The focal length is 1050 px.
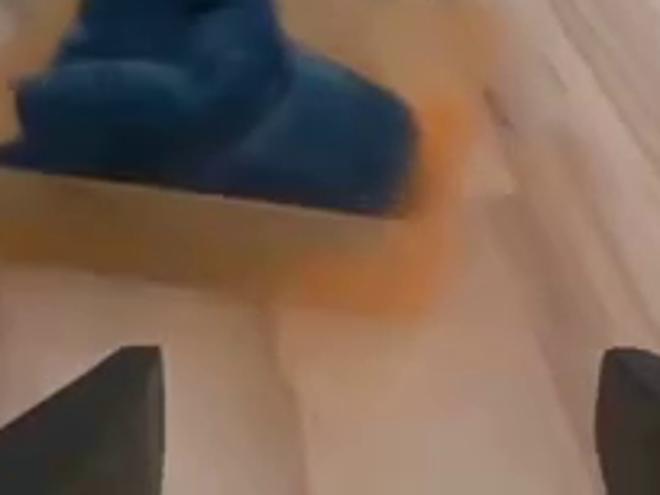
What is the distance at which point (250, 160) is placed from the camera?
49.4cm

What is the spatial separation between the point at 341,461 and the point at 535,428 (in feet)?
0.269

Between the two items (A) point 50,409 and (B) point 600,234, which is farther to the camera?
(B) point 600,234

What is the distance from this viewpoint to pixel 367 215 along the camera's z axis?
504mm

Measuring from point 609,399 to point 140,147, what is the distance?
39.2cm

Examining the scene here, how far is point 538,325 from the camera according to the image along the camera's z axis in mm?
481

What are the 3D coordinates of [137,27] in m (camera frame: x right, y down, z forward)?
(-0.096, -0.109, 0.513)

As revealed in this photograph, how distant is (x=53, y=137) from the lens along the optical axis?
0.471 metres

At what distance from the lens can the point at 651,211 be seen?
1.742 feet

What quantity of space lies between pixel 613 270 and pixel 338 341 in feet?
0.446

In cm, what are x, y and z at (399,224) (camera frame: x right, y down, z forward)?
(3.2, -1.1, 49.0)

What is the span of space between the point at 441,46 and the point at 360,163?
0.160m

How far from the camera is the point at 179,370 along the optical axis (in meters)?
0.478

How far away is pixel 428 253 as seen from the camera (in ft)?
1.694

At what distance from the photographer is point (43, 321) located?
0.506 metres

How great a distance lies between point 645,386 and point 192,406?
1.251 ft

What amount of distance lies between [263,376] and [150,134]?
12.1cm

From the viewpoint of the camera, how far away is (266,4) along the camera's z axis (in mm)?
523

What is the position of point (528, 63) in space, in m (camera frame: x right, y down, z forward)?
(0.119, -0.112, 0.635)
